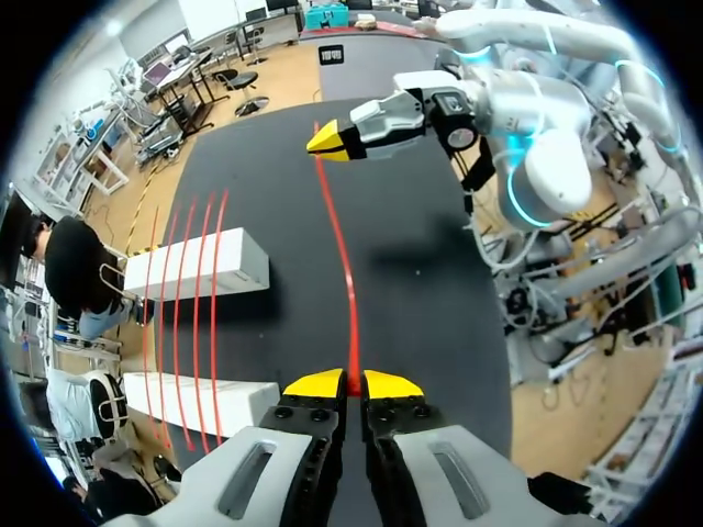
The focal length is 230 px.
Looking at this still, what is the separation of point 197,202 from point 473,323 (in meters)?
0.634

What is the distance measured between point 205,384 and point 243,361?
8.3cm

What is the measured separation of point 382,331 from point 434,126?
29.5 centimetres

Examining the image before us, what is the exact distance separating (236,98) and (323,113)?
8.110ft

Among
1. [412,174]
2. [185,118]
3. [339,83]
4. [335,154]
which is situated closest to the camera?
[335,154]

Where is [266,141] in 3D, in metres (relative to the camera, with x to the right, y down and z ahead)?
(-0.228, -0.328, 0.489)

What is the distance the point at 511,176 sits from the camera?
0.870ft

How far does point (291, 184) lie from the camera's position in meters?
0.440

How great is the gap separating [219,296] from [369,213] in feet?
1.039

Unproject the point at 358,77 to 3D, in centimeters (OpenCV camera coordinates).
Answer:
(1.2, -128.9, 114.8)

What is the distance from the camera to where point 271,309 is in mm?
364

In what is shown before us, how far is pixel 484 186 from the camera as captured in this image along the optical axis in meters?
1.384

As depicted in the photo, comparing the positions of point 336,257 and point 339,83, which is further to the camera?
point 339,83

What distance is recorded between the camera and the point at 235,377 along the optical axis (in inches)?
12.87

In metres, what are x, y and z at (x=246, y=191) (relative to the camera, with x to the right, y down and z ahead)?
(-0.236, -0.171, 0.439)

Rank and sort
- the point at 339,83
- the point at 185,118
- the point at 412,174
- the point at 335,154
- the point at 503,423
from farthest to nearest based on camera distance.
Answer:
the point at 185,118 → the point at 339,83 → the point at 412,174 → the point at 503,423 → the point at 335,154

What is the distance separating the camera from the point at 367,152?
24.1cm

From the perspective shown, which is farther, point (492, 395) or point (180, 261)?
point (492, 395)

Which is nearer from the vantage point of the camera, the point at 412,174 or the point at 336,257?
the point at 336,257

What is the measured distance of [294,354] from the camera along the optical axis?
1.122 ft

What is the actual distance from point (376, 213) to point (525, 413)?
141.4 centimetres

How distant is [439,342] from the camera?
0.346 m

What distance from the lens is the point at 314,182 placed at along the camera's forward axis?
1.444 ft
